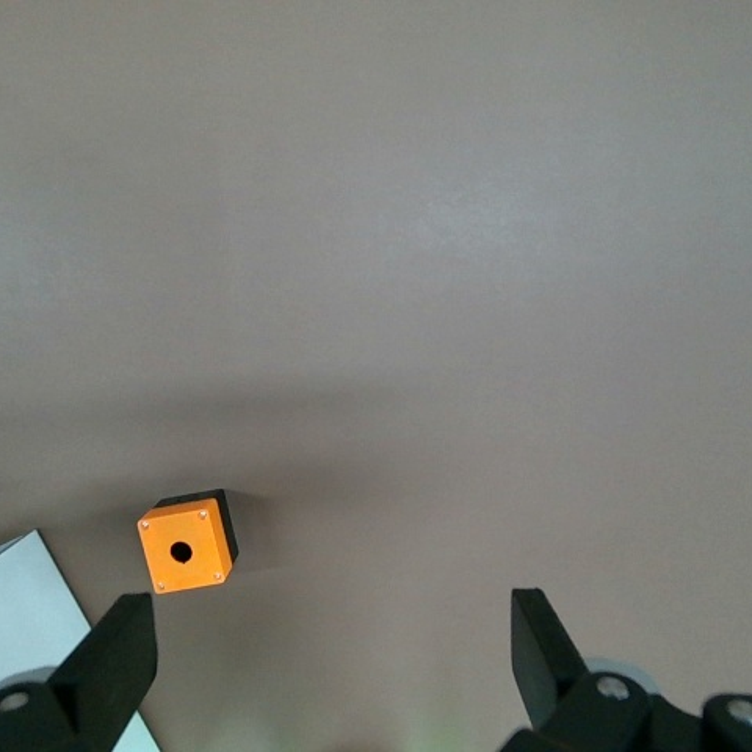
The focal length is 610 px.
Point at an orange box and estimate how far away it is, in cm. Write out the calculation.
Location: (187, 533)
Endpoints: (178, 497), (199, 586)
Size in pixels = √((199 − 178)² + (586 − 497)²) = 91 px
Real size ≈ 9.0 cm
Depth = focal length × real size / size in pixels = 610 × 9.0 / 91 = 60.3 cm
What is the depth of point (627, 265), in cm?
59.7
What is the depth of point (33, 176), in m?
0.594
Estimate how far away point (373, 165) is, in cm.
58.7
